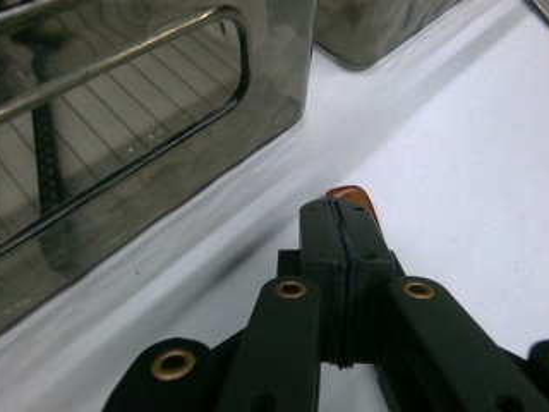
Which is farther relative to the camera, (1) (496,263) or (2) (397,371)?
(1) (496,263)

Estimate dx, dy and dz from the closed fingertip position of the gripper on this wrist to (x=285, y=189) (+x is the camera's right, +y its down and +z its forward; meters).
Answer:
(-0.013, -0.014, 0.029)

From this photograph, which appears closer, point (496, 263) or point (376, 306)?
point (376, 306)

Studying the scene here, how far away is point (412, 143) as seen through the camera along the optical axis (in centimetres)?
15.2

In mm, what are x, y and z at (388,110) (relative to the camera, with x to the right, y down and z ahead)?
(50, -42, 160)

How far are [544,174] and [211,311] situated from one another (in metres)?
0.140

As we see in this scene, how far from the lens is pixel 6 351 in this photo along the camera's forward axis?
0.115m

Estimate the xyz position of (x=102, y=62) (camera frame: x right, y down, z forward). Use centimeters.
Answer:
(-3.6, -3.0, 8.1)

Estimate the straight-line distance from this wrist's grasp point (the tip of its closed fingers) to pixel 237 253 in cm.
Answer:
3.5

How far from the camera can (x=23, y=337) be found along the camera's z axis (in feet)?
0.384

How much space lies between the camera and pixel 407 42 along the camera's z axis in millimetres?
182

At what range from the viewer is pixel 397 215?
136 mm

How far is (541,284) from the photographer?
0.401 feet

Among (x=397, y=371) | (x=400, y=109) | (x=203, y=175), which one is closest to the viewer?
(x=397, y=371)

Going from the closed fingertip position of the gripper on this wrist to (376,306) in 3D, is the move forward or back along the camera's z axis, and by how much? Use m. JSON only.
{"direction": "back", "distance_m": 0.037}

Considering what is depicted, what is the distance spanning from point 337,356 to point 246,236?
63 mm

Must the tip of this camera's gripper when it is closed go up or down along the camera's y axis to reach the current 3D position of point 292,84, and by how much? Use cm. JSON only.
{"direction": "up", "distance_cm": 5.1}

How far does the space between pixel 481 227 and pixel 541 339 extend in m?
0.041

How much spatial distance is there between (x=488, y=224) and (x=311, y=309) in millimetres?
102

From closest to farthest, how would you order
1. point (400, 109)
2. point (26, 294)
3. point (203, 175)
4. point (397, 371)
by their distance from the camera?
1. point (397, 371)
2. point (26, 294)
3. point (203, 175)
4. point (400, 109)

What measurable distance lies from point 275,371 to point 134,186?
0.253ft

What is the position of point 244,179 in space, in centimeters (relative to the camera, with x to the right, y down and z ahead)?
(-1.1, -1.0, 14.4)

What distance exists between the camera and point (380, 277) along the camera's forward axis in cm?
7.5

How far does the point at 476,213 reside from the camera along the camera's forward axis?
136mm

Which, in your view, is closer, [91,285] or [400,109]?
[91,285]

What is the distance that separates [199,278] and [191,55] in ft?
0.342

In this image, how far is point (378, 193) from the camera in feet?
0.461
